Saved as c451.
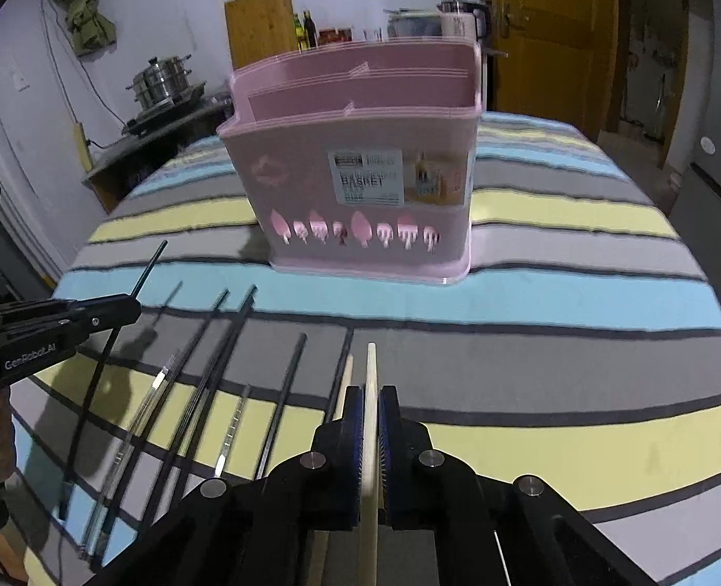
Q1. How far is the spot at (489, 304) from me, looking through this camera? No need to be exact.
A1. 181 mm

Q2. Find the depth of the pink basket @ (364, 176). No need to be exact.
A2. 160 mm

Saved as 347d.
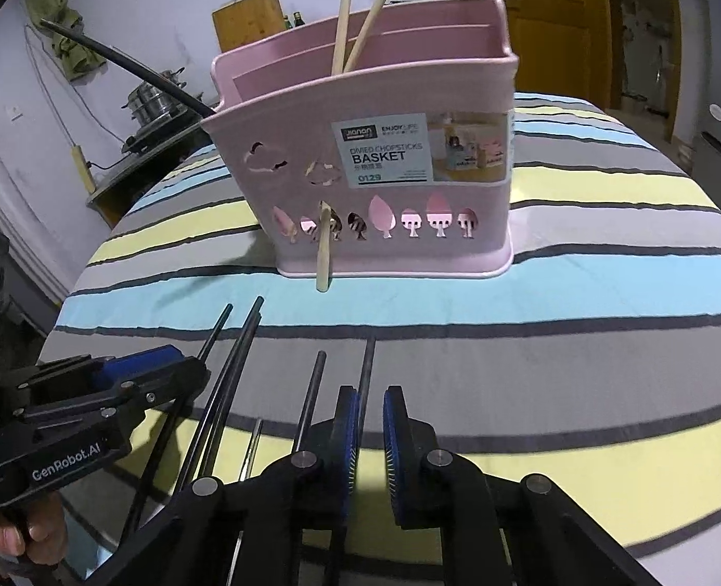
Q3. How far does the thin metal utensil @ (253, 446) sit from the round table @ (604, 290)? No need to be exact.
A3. 190 mm

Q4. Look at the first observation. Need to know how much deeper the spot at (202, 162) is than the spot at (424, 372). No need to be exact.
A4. 265 mm

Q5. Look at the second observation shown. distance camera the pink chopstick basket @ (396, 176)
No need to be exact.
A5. 133 mm

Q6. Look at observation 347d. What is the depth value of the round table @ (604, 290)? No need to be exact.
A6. 130 mm

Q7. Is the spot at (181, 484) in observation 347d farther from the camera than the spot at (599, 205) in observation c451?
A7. no

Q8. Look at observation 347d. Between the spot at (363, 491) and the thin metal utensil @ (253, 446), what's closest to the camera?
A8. the spot at (363, 491)

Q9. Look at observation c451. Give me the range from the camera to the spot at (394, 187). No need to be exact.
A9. 161 mm

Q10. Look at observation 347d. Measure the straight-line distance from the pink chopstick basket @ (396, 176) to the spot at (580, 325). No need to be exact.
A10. 109 mm

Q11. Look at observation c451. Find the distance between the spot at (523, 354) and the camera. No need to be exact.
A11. 155 mm

